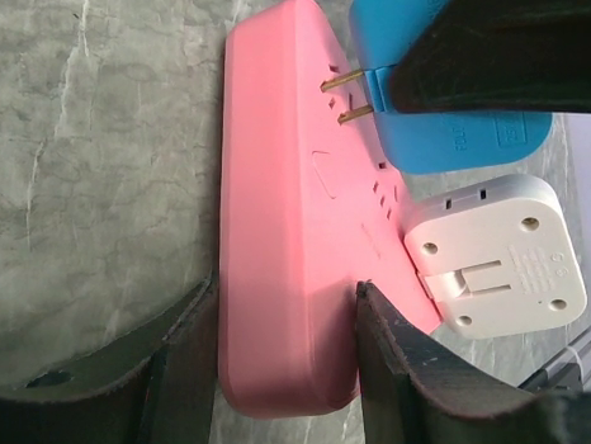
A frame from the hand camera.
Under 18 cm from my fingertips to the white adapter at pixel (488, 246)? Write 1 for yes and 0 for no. 1
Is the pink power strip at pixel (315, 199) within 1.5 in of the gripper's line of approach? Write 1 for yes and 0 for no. 1
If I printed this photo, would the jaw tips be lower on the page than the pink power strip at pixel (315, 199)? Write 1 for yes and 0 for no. 1
